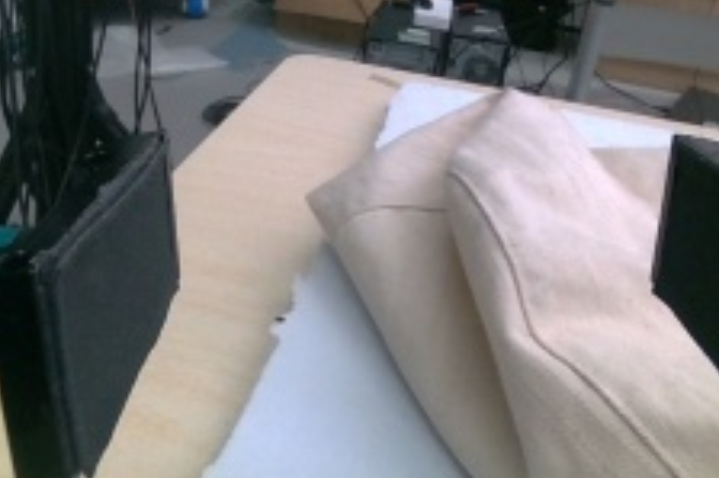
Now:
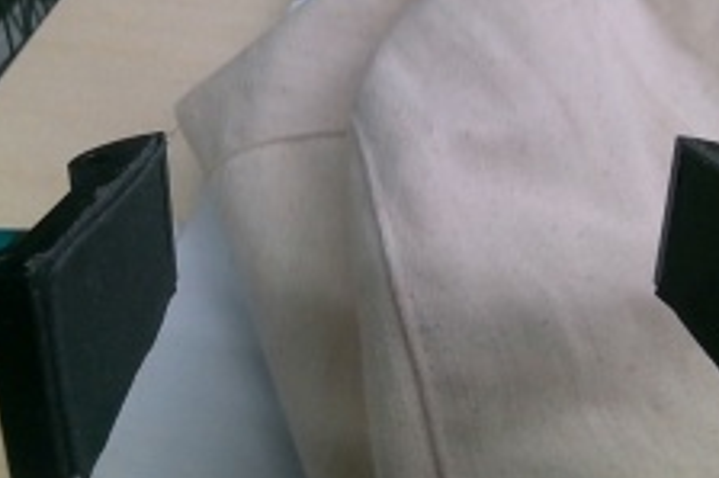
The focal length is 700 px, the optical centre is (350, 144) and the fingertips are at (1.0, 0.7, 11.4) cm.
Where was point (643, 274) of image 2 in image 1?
[640, 275]
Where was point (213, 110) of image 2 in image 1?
[338, 193]
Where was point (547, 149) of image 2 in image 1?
[565, 196]
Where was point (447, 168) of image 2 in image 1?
[512, 188]
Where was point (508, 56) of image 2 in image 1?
[536, 152]
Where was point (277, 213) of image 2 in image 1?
[390, 241]
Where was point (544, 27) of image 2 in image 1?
[554, 143]
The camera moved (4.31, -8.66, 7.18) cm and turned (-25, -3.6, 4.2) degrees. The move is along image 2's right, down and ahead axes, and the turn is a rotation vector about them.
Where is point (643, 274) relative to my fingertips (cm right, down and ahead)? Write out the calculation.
Match in image 1: (640, 275)
Lens distortion: small
With the camera's turn undone = (640, 275) rotated by (25, 3.6, -4.2) degrees = (698, -61)
Disparity in y = -61 - 274 = -335 px
Pixels from centre = -61 - 144 = -205 px
Depth = (focal length * move down - pixels from centre * move ahead) / disparity = (700 * (-8.66) - (-205) * 7.18) / (-335) = (-6062 - (-1471.9)) / (-335) = -4590.1 / (-335) = 13.7 cm
Right of the camera = (x - centre x) * depth / focal length = (643 - 350) * 13.7 / 700 = 5.7 cm
Down from the camera = (y - centre y) * depth / focal length = (274 - 144) * 13.7 / 700 = 2.5 cm
Offset = (right, down, depth) - fingertips = (5.7, 2.5, 13.7) - (1.0, 0.7, 11.4) = (4.7, 1.8, 2.3) cm
Between the fingers? no
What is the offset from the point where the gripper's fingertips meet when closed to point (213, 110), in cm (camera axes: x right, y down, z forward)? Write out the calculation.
Match in image 1: (338, 193)
Lens distortion: small
With the camera's turn undone = (338, 193) rotated by (25, 3.6, -4.2) degrees = (375, -125)
Disparity in y = -125 - 110 = -235 px
Pixels from centre = -125 - 144 = -269 px
Depth = (focal length * move down - pixels from centre * move ahead) / disparity = (700 * (-8.66) - (-269) * 7.18) / (-235) = (-6062 - (-1931.42)) / (-235) = -4130.58 / (-235) = 17.6 cm
Right of the camera = (x - centre x) * depth / focal length = (213 - 350) * 17.6 / 700 = -3.4 cm
Down from the camera = (y - centre y) * depth / focal length = (110 - 144) * 17.6 / 700 = -0.9 cm
Offset = (right, down, depth) - fingertips = (-3.4, -0.9, 17.6) - (1.0, 0.7, 11.4) = (-4.4, -1.6, 6.2) cm
Between the fingers? no
